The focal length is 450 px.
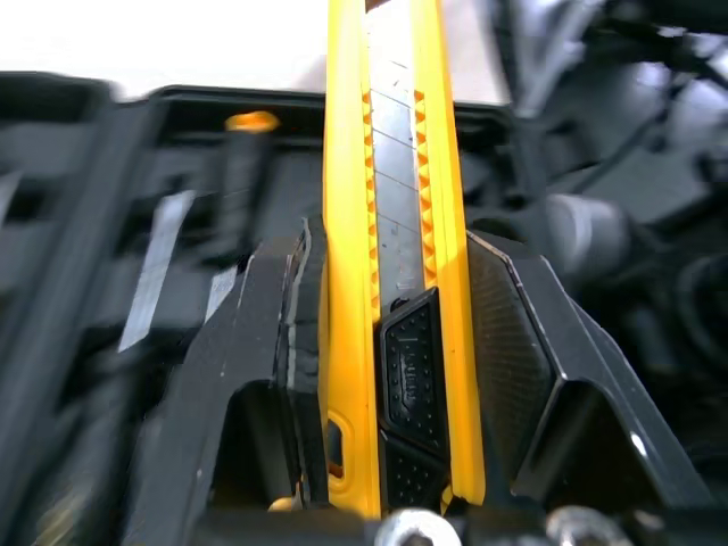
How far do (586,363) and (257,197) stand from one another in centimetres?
16.6

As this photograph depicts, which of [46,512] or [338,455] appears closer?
[338,455]

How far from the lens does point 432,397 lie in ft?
0.268

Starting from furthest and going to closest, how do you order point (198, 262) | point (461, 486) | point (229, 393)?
point (198, 262) → point (461, 486) → point (229, 393)

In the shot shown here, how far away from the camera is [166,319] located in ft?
0.518

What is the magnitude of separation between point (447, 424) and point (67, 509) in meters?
0.108

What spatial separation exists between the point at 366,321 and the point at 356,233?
0.017 meters

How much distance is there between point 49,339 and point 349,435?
4.87 inches

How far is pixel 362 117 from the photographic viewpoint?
97 mm

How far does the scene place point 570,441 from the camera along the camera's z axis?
0.060 m

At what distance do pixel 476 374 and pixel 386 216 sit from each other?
1.41 inches

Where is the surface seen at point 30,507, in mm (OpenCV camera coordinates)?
(-89, 63, 118)

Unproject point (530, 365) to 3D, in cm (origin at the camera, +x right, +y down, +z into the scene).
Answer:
(2.3, 1.3, 6.1)

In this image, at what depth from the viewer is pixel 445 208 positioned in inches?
3.56

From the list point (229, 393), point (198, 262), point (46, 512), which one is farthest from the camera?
point (198, 262)

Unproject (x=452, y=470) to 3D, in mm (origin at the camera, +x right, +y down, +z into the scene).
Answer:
(16, 35, 78)

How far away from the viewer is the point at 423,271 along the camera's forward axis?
0.089 metres

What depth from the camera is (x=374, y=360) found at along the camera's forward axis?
0.083 metres

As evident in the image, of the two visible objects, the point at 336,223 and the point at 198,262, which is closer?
the point at 336,223

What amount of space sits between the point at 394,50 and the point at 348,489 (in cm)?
9.4

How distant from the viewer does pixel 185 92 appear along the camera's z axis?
0.221m

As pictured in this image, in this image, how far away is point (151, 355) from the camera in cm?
14.8

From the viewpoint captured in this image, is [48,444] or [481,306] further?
[48,444]
